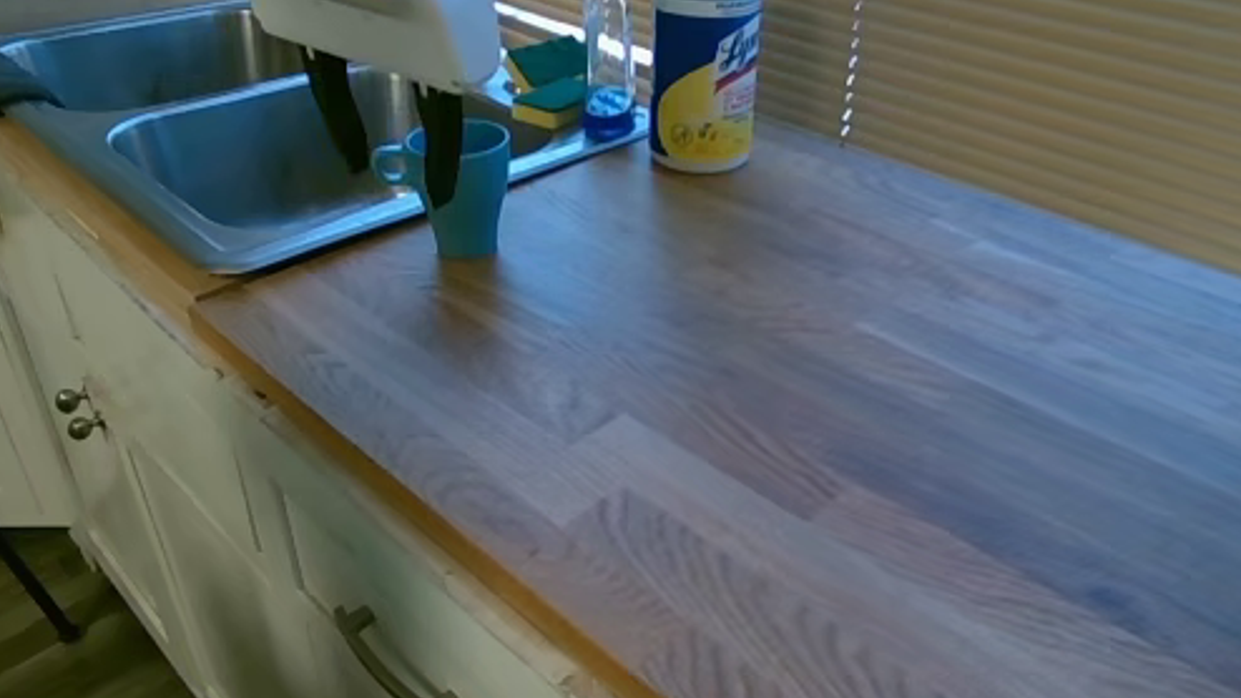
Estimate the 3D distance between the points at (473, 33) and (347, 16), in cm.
9.7
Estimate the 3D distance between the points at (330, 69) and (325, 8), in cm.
5.3
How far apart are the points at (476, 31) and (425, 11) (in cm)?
3.0
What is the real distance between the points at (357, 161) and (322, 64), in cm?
7.6
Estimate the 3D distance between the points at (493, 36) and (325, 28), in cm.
12.6
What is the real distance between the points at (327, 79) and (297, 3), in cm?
5.4
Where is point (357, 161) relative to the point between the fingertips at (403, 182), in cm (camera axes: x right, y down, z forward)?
-3.5, -1.6, 1.3
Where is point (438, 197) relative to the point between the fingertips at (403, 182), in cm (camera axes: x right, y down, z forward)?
3.2, 1.5, -3.6
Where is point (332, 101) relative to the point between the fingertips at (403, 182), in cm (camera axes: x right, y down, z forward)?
-4.4, -5.3, -1.8
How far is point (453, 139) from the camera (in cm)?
64.4
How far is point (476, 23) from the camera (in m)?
0.56
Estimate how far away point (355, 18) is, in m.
0.61
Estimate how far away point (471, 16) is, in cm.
56.1
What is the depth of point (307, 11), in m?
0.63
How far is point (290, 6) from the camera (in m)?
0.64
